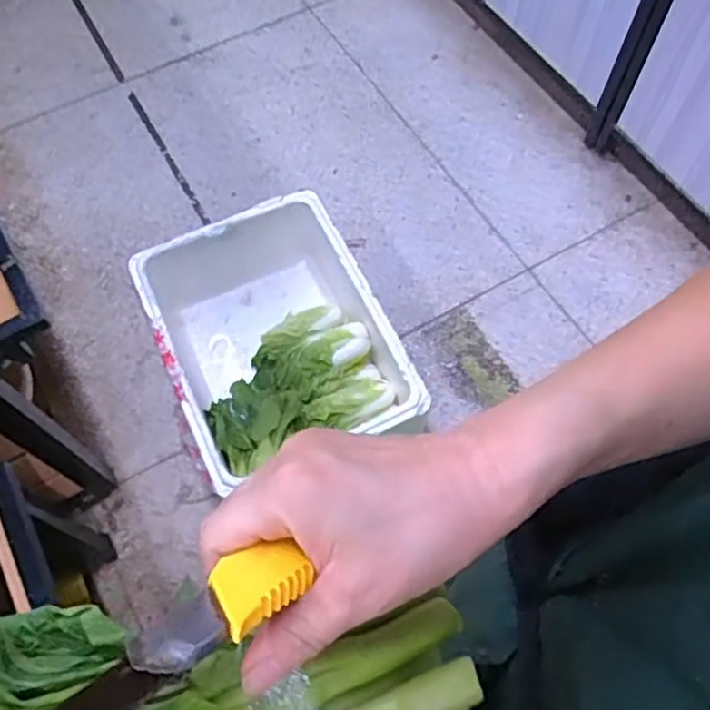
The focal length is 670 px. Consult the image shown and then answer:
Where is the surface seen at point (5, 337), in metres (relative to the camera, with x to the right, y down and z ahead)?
(-0.484, -0.025, 0.932)

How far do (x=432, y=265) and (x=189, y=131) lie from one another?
0.798m

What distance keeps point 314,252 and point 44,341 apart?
2.215ft

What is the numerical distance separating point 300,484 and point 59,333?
1551 millimetres

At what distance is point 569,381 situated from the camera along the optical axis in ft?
0.866

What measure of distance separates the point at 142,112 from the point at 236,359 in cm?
86.9

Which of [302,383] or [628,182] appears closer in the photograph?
[302,383]

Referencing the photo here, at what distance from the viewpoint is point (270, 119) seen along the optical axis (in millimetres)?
1948

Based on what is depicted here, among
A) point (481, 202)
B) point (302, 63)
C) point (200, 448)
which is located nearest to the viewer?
point (200, 448)

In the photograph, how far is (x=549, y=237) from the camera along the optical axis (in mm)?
1801

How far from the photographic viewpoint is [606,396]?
0.254 meters

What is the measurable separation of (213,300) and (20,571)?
2.962ft

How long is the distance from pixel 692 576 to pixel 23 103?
7.319 ft

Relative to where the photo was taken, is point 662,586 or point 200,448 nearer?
point 662,586

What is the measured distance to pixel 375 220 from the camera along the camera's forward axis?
1786 millimetres

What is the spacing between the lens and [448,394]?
1563 millimetres

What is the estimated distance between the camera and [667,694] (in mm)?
253

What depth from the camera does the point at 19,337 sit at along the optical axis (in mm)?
946

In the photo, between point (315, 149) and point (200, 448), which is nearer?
point (200, 448)

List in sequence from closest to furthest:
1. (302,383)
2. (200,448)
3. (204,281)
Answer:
(200,448) < (302,383) < (204,281)

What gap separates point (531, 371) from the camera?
1610mm

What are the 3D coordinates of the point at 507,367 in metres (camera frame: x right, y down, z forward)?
(0.364, 0.029, 1.600)

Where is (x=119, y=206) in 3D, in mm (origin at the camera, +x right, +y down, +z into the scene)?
(-634, -400, 1809)
